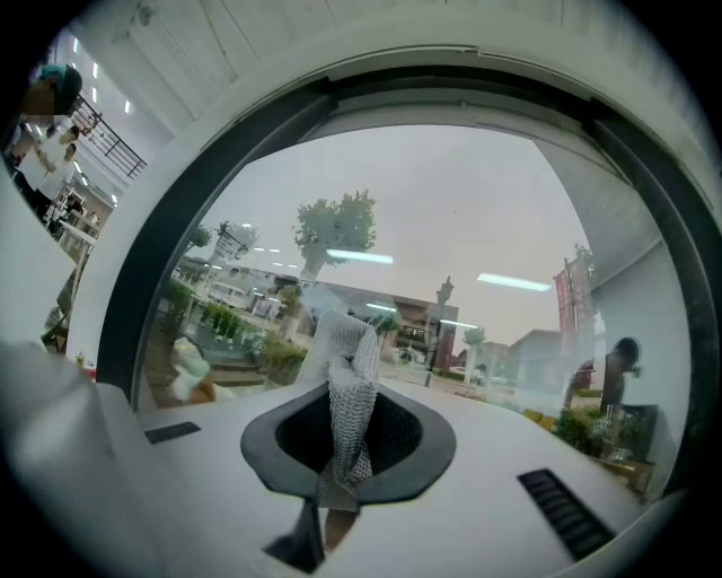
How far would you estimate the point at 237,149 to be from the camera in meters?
0.411

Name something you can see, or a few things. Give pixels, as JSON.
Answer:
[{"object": "glass", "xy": [451, 226]}, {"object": "cloth", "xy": [350, 383]}]
